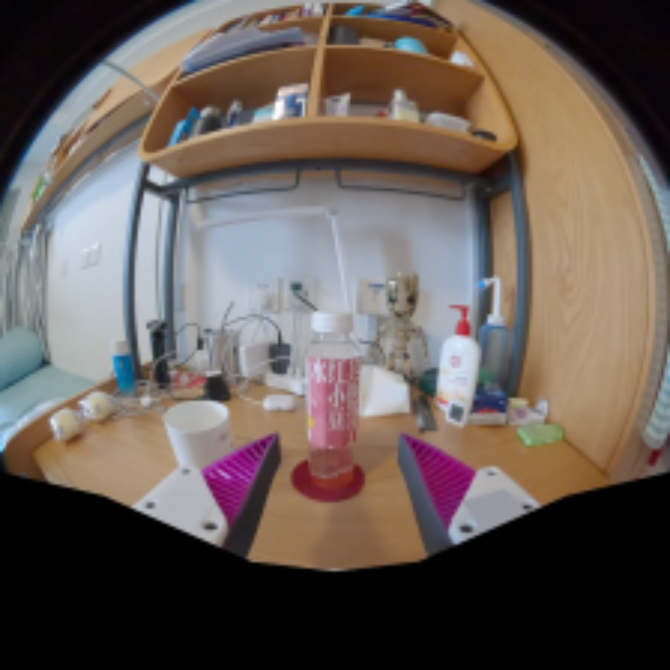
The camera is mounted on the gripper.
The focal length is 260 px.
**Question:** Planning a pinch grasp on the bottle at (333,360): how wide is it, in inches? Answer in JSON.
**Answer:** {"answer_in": 2}

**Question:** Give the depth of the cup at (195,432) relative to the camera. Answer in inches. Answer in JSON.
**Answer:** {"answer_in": 8}

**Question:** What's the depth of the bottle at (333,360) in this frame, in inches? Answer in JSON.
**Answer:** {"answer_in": 9}

